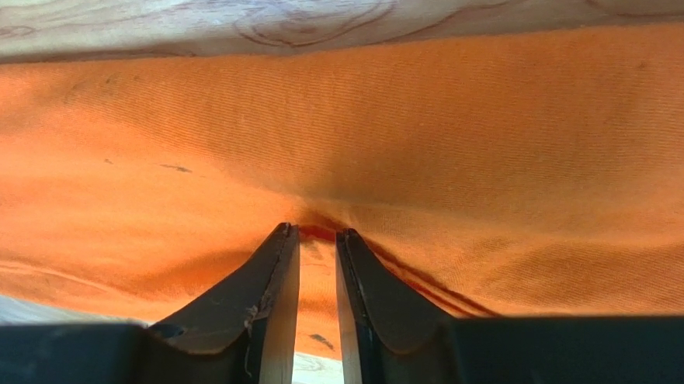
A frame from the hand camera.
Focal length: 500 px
The bright orange cloth t-shirt located at (x=526, y=130) lies at a distance from pixel (x=623, y=323) of about 8 centimetres.
From the look of it, the bright orange cloth t-shirt located at (x=526, y=130) is 10 centimetres from the camera.
From the look of it, pixel (x=637, y=218) is 12 centimetres from the camera.
Pixel (x=595, y=19) lies at roughly 11 centimetres from the camera.
The straight-line distance between pixel (x=567, y=172) and pixel (x=279, y=351) is 7 centimetres.
A string stretched from pixel (x=109, y=37) to pixel (x=229, y=313) would measure 11 centimetres.
Pixel (x=109, y=37) is at a depth of 15 centimetres.
